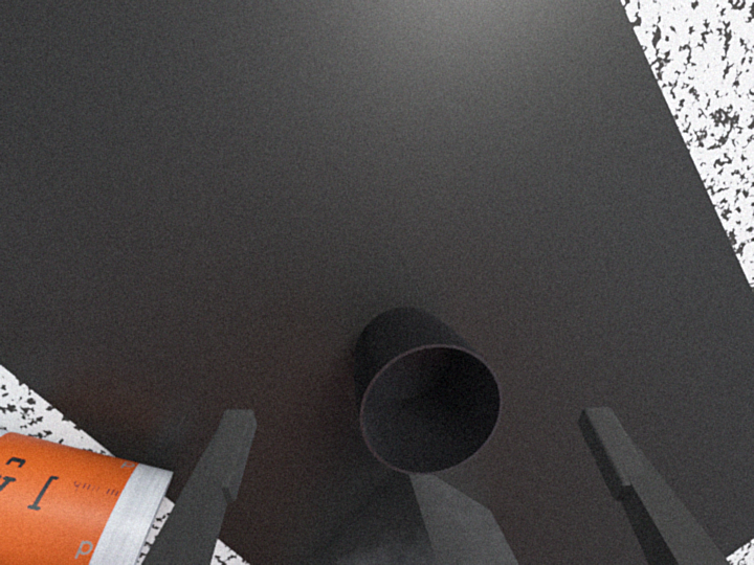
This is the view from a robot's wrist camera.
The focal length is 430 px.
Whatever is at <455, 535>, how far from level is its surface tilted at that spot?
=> Approximately 90 deg.
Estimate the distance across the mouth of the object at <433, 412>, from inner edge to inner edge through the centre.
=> Approximately 2 inches.
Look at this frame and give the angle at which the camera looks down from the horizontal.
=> Approximately 73 deg.
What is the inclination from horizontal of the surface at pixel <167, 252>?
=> Approximately 0 deg.
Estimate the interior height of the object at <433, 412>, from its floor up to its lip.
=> Approximately 2 inches.
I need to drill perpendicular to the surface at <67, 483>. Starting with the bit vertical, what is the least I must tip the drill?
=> Approximately 67 deg.
